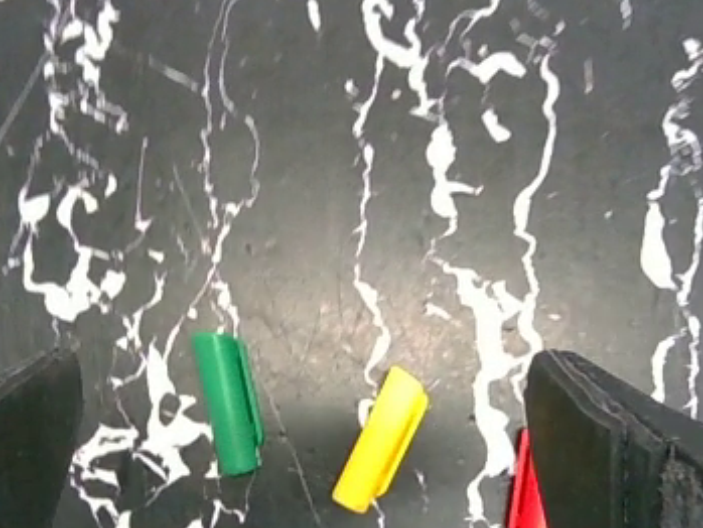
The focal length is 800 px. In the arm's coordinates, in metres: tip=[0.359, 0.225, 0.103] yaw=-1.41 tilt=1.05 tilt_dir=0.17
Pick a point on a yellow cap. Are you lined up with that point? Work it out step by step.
Yellow cap: at (381, 444)
Where the gripper would land, going straight down: (310, 383)
Error right in the image: about 0.020 m
Error up in the image: about -0.018 m
Image right, in the arm's axes = (cos(yaw), sin(yaw)) = (cos(-1.41), sin(-1.41)) = (0.160, -0.987)
Image up, in the arm's axes = (-sin(yaw), cos(yaw)) = (0.987, 0.160)
Move = error right * image right + error up * image up = 0.020 * (0.160, -0.987) + (-0.018) * (0.987, 0.160) = (-0.015, -0.023) m
Goal = tip + move = (0.359, 0.225) + (-0.015, -0.023) = (0.344, 0.202) m
Distance to move = sqrt((-0.015)^2 + (-0.023)^2) = 0.027 m
Lined up (within 0.02 m)? 0.027 >= 0.02, so no
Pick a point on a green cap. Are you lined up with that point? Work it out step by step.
Green cap: at (220, 353)
Where the gripper would land, going straight down: (310, 383)
Error right in the image: about -0.026 m
Error up in the image: about 0.008 m
Image right, in the arm's axes = (cos(yaw), sin(yaw)) = (cos(-1.41), sin(-1.41)) = (0.160, -0.987)
Image up, in the arm's axes = (-sin(yaw), cos(yaw)) = (0.987, 0.160)
Move = error right * image right + error up * image up = -0.026 * (0.160, -0.987) + 0.008 * (0.987, 0.160) = (0.004, 0.027) m
Goal = tip + move = (0.359, 0.225) + (0.004, 0.027) = (0.363, 0.252) m
Distance to move = sqrt(0.004^2 + 0.027^2) = 0.027 m
Lined up (within 0.02 m)? 0.027 >= 0.02, so no
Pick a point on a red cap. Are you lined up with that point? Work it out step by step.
Red cap: at (526, 524)
Where the gripper would land, going straight down: (310, 383)
Error right in the image: about 0.062 m
Error up in the image: about -0.041 m
Image right, in the arm's axes = (cos(yaw), sin(yaw)) = (cos(-1.41), sin(-1.41)) = (0.160, -0.987)
Image up, in the arm's axes = (-sin(yaw), cos(yaw)) = (0.987, 0.160)
Move = error right * image right + error up * image up = 0.062 * (0.160, -0.987) + (-0.041) * (0.987, 0.160) = (-0.031, -0.068) m
Goal = tip + move = (0.359, 0.225) + (-0.031, -0.068) = (0.328, 0.157) m
Distance to move = sqrt((-0.031)^2 + (-0.068)^2) = 0.075 m
Lined up (within 0.02 m)? 0.075 >= 0.02, so no
